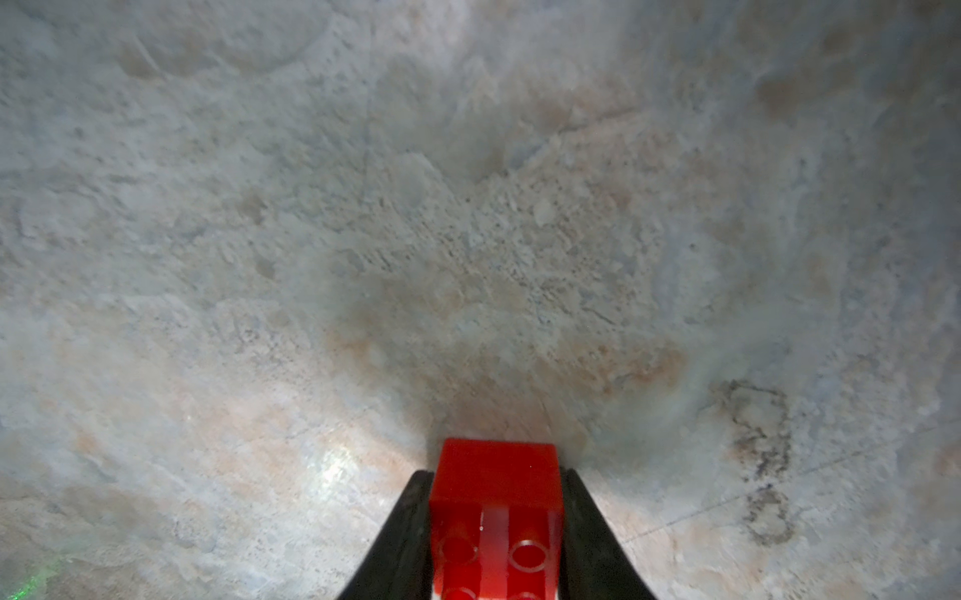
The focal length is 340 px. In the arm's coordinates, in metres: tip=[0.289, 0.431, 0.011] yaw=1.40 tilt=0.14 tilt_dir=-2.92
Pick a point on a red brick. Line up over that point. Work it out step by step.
Red brick: at (497, 514)
Spot straight below the gripper: (492, 488)
Offset right in the picture ~ 0.001 m
Offset up in the picture ~ 0.010 m, after correcting for the viewing angle (in raw pixels, the point is below the landing spot)
Picture right, in the arm's axes = (cos(yaw), sin(yaw)) = (cos(1.40), sin(1.40)) = (0.170, 0.985)
Picture up, in the arm's axes = (-sin(yaw), cos(yaw)) = (-0.985, 0.170)
Move = offset right * picture right + offset up * picture up = 0.001 * (0.170, 0.985) + 0.010 * (-0.985, 0.170) = (-0.010, 0.003) m
New position = tip + move = (0.289, 0.431) + (-0.010, 0.003) = (0.279, 0.434) m
Length of the move = sqrt((-0.010)**2 + 0.003**2) = 0.010 m
Lined up before the move (within 0.02 m)? 0.010 < 0.02, so yes
